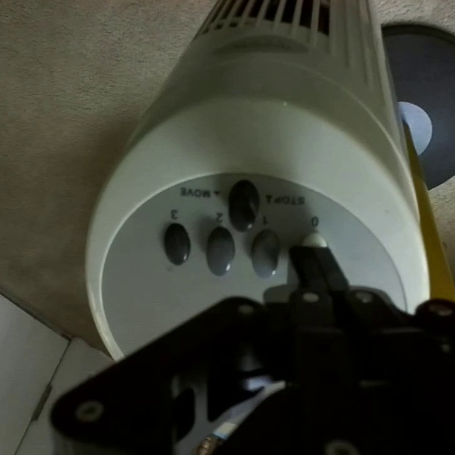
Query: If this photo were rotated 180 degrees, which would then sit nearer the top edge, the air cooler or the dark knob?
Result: The dark knob
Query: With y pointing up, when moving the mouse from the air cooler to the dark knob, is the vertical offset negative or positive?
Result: Negative
